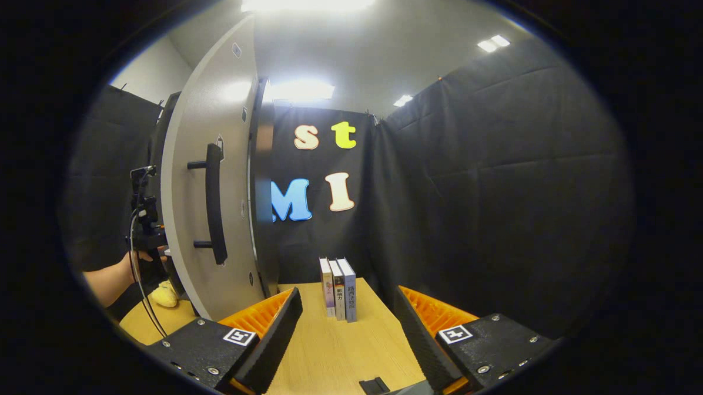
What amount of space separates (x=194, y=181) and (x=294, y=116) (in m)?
1.34

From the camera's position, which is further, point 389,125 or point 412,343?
point 389,125

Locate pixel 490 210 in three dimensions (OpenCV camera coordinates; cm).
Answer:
(50.8, 4.8, 55.0)

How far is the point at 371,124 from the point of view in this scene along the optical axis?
1460 mm

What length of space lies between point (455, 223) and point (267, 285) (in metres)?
0.76

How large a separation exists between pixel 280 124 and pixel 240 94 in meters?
1.04

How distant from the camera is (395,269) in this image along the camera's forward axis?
101.9 centimetres

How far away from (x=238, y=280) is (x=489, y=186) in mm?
811

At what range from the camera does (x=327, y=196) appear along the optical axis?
4.039 feet

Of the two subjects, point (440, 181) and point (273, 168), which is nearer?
point (440, 181)

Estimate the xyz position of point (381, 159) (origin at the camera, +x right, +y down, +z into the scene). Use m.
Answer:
(0.207, -0.298, 1.282)

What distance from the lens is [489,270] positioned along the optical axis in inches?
20.38

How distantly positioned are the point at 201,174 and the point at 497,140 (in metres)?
0.82

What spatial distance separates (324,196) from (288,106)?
894mm

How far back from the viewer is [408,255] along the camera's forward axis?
96.9 centimetres

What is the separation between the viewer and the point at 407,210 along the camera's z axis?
1021mm

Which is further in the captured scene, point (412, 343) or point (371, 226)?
point (371, 226)

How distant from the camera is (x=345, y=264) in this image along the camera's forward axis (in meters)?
0.63

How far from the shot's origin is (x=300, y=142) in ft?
4.12

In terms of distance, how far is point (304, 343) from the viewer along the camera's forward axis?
0.43 m

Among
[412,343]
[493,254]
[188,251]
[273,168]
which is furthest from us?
[273,168]

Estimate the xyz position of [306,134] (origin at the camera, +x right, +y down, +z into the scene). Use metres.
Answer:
(-0.325, -0.531, 1.285)

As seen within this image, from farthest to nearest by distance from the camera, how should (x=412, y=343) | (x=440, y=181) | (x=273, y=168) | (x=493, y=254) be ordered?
(x=273, y=168)
(x=440, y=181)
(x=493, y=254)
(x=412, y=343)
